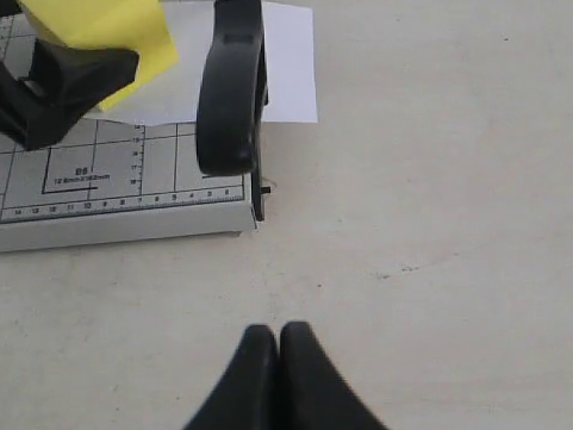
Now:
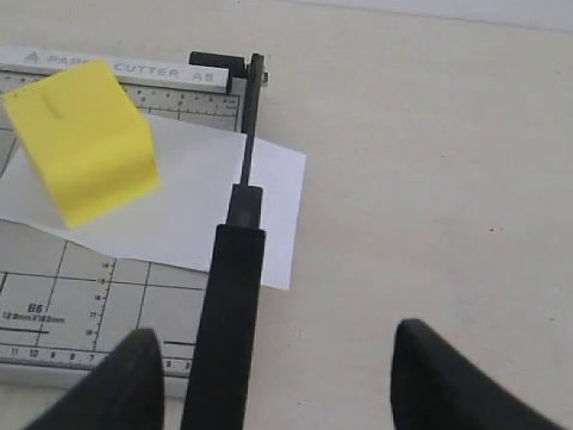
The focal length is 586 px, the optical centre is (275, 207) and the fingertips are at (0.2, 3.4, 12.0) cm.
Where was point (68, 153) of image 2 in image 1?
[82, 19]
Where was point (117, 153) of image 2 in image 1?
[127, 14]
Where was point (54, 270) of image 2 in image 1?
[92, 140]
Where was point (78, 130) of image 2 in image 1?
[87, 0]
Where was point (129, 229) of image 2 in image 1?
[153, 96]
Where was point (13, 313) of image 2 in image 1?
[63, 178]
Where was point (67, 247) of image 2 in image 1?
[100, 120]
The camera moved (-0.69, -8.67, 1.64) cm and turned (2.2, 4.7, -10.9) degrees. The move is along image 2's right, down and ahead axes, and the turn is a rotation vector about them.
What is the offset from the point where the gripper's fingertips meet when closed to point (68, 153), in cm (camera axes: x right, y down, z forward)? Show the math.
Match in image 1: (82, 19)
Lens distortion: small
With the camera's turn undone = (82, 19) rotated by (-2.2, -4.7, 10.9) degrees = (68, 0)
Disparity in y = 0 - 153 = -153 px
Pixels from centre = 0 - 207 = -207 px
Depth = (focal length * move down - pixels from centre * move ahead) / disparity = (586 * (-8.67) - (-207) * 1.64) / (-153) = (-5080.62 - (-339.48)) / (-153) = -4741.14 / (-153) = 31.0 cm
Right of the camera = (x - centre x) * depth / focal length = (68 - 275) * 31.0 / 586 = -11.0 cm
Down from the camera = (y - centre y) * depth / focal length = (153 - 207) * 31.0 / 586 = -2.9 cm
Offset = (right, down, depth) - fingertips = (-11.0, -2.9, 31.0) - (0.2, 3.4, 12.0) = (-11.2, -6.3, 19.0) cm
Is that point where the fingertips would close? no
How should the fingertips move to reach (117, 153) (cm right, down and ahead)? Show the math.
Match in image 1: (127, 14)
Lens distortion: small
With the camera's turn undone = (127, 14) rotated by (-2.2, -4.7, 10.9) degrees = (115, 5)
Disparity in y = 5 - 153 = -148 px
Pixels from centre = 5 - 207 = -202 px
Depth = (focal length * move down - pixels from centre * move ahead) / disparity = (586 * (-8.67) - (-202) * 1.64) / (-148) = (-5080.62 - (-331.28)) / (-148) = -4749.34 / (-148) = 32.1 cm
Right of the camera = (x - centre x) * depth / focal length = (117 - 275) * 32.1 / 586 = -8.7 cm
Down from the camera = (y - centre y) * depth / focal length = (153 - 207) * 32.1 / 586 = -3.0 cm
Offset = (right, down, depth) - fingertips = (-8.7, -3.0, 32.1) - (0.2, 3.4, 12.0) = (-8.9, -6.4, 20.1) cm
Is that point where the fingertips would close? no
